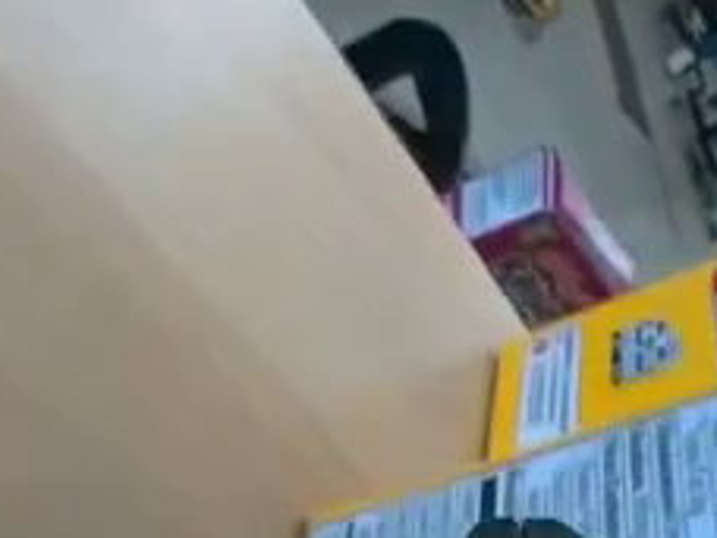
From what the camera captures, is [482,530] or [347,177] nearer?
[482,530]

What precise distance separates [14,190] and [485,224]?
30.2 centimetres

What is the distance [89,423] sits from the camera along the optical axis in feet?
0.438

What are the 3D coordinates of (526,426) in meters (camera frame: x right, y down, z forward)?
(0.035, 0.033, 0.210)

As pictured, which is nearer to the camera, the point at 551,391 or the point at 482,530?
the point at 482,530

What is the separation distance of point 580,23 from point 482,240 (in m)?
4.791

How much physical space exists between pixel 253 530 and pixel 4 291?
2.00 inches

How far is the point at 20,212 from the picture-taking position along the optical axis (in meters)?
0.137

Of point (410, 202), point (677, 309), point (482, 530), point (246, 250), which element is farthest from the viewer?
point (410, 202)

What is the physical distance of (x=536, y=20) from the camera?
436.8 centimetres

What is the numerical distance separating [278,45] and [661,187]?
5162 millimetres

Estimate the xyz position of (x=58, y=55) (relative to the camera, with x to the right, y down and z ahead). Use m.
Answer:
(-0.043, -0.030, 0.155)

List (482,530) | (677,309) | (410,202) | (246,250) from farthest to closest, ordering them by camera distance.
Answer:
(410,202) > (677,309) > (246,250) > (482,530)

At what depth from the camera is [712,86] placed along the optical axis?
5.850m

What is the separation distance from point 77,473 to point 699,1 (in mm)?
6342

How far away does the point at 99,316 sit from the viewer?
14.2 centimetres

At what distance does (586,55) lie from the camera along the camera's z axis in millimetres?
4825

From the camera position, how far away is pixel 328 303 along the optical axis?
19.5 cm

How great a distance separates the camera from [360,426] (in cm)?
18.7

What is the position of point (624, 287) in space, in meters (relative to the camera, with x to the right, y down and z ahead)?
(0.117, 0.009, 0.444)

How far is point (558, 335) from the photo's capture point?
0.231 meters

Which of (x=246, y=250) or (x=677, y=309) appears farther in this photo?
(x=677, y=309)
